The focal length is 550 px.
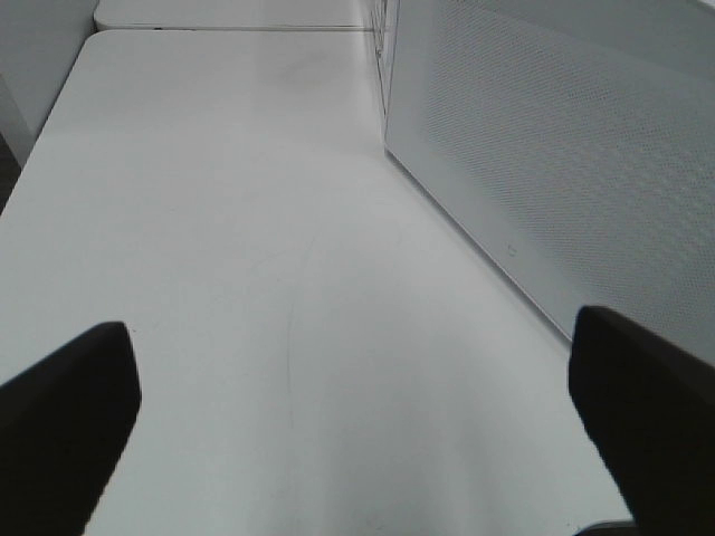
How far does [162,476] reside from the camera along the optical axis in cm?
34.8

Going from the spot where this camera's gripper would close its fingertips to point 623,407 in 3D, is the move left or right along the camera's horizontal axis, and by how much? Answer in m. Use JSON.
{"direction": "right", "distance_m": 0.050}

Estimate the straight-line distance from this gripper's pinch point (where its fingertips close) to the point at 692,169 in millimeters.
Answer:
241

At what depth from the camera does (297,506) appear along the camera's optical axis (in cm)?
33.7

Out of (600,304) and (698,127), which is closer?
(698,127)

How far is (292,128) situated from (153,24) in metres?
0.296

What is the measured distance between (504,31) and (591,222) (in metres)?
0.135

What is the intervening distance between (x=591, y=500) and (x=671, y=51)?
262 mm

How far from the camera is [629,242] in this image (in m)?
0.330

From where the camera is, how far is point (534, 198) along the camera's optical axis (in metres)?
0.390

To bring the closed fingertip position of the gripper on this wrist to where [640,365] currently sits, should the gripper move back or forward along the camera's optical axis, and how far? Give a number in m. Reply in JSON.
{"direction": "back", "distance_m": 0.022}

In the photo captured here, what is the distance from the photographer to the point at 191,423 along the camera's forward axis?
0.370 meters

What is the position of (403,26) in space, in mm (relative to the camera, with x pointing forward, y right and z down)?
(455, 40, -179)

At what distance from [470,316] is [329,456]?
0.153 metres

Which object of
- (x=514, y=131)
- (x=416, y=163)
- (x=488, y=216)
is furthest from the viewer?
(x=416, y=163)

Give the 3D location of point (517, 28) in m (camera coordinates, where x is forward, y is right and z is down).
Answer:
(0.347, 0.102, -0.135)

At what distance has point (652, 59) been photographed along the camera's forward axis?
0.277m

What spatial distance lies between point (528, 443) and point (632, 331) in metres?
0.290

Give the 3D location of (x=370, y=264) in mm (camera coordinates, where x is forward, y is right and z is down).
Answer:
(465, 13, 17)

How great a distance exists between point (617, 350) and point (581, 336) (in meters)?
0.014

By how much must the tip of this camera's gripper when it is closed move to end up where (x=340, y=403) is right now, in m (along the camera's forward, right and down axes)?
(0.261, -0.010, 0.079)

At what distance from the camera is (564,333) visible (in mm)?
419

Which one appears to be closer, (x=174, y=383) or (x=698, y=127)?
(x=698, y=127)

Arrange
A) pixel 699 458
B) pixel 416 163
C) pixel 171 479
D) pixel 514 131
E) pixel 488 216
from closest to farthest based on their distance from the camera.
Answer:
pixel 699 458 → pixel 171 479 → pixel 514 131 → pixel 488 216 → pixel 416 163

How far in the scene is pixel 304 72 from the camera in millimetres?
662

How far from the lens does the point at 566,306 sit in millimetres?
407

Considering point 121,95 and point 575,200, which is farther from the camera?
point 121,95
